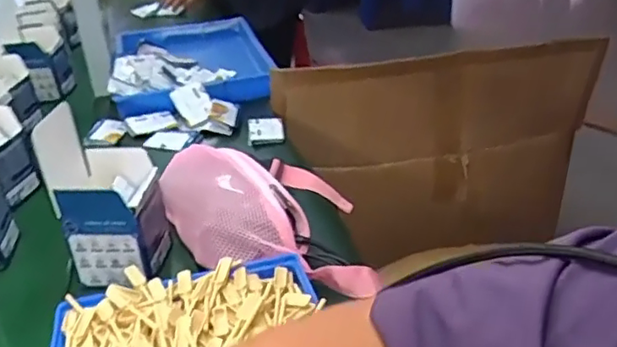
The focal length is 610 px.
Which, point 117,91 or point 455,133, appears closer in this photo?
point 117,91

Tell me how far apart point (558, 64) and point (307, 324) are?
92.5cm

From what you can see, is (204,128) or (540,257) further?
(204,128)

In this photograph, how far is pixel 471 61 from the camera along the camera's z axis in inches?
38.47

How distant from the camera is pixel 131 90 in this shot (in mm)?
1024

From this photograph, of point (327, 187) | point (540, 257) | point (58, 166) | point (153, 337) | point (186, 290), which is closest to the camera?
point (540, 257)

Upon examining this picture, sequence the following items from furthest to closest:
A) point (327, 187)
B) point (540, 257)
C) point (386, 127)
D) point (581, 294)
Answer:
point (386, 127) → point (327, 187) → point (540, 257) → point (581, 294)

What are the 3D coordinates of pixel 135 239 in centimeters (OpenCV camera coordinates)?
(-17.5, 6.6, 61.3)

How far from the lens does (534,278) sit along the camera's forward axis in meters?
0.255

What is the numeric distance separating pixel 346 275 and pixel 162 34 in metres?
0.901

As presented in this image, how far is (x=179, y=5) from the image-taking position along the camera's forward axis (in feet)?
5.208

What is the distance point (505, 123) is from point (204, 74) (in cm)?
58.3

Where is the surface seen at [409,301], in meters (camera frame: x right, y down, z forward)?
(0.046, 0.058, 0.274)

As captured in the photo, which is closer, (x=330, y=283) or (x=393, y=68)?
(x=330, y=283)

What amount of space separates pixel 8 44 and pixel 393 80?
2.355 feet

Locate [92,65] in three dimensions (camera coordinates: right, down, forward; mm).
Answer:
(-390, -195, 1096)

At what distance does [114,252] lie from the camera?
2.039ft

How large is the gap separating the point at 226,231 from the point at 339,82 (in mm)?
471

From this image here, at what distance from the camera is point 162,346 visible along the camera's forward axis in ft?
1.633

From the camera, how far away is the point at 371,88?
1.039 meters

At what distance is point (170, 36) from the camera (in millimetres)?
1332

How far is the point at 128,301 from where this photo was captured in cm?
55.6

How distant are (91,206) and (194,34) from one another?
0.817 meters
